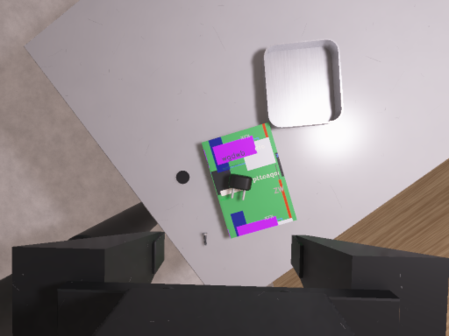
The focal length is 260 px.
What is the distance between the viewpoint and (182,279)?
4.183ft

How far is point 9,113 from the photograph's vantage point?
1262 millimetres

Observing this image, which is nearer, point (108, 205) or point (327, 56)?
point (327, 56)

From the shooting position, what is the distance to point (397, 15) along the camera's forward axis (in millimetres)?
459

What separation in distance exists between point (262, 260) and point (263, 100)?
295mm

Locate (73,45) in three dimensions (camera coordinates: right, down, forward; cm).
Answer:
(-27.6, -22.5, 48.1)

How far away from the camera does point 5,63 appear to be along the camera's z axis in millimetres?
1250

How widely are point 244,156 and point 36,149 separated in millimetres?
1237

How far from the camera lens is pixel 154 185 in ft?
1.604

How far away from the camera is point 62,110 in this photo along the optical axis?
4.110 feet

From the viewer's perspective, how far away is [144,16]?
0.474m

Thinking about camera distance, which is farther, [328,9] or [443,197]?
[443,197]

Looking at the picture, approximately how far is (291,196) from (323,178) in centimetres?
6.5

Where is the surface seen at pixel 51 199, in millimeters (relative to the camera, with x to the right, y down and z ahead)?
(-840, 155, 1277)

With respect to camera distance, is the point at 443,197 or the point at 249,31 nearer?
the point at 249,31

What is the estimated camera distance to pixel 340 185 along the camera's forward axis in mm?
477

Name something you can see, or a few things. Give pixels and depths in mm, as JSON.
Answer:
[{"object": "coin", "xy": [182, 177], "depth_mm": 484}, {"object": "charger", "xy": [239, 184], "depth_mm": 439}, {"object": "book", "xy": [265, 174], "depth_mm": 461}, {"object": "tray", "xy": [303, 83], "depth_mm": 467}]

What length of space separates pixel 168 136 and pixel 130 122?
7.4cm
